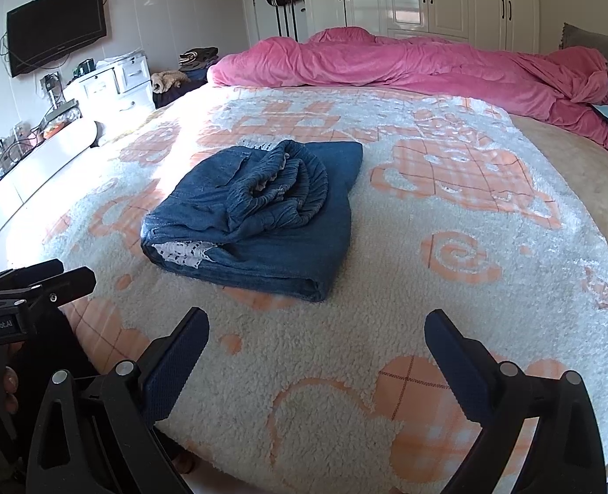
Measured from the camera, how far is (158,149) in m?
0.479

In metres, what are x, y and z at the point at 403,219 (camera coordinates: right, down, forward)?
(0.095, -0.026, 0.246)

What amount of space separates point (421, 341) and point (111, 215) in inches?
16.32

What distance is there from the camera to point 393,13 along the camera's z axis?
5.579 ft

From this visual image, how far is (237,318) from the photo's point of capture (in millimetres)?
191

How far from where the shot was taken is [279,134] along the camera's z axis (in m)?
0.441

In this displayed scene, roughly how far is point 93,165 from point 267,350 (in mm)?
678

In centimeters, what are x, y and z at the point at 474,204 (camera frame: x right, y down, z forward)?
(18.6, -4.5, 24.9)

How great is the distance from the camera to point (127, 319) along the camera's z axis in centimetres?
20.1

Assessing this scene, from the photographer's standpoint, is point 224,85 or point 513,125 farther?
point 224,85

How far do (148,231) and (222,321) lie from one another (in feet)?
0.357

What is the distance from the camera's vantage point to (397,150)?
0.357 m

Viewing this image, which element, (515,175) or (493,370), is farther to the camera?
(515,175)

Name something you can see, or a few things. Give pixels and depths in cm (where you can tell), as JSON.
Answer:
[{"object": "rumpled pink duvet", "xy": [407, 67], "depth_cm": 62.8}, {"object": "dark television", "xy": [56, 28]}, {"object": "pants", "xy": [258, 216], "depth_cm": 22.0}]

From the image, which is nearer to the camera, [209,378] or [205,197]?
[209,378]

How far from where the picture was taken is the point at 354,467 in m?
0.110

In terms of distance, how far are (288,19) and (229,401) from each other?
12.041 feet

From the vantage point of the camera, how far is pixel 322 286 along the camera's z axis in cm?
18.3
